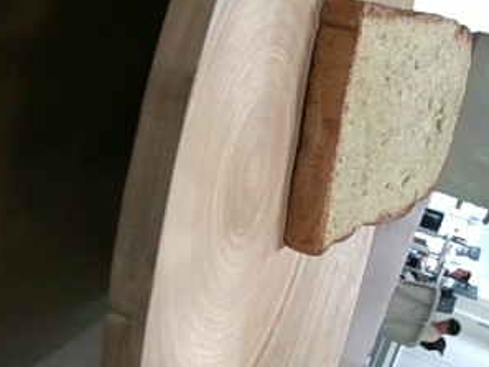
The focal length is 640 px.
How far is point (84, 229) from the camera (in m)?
0.187
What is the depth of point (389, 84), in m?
0.261
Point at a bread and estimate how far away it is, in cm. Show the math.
Location: (389, 68)
Edge pixels: (358, 228), (400, 10)
Size in the image = sqrt((400 - 358)**2 + (228 - 10)**2) = 222 px
Real size ~ 9.7 cm
Distance = focal length * real size / size in the image = 640 * 9.7 / 222 = 28.0 cm
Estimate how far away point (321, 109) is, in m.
0.238
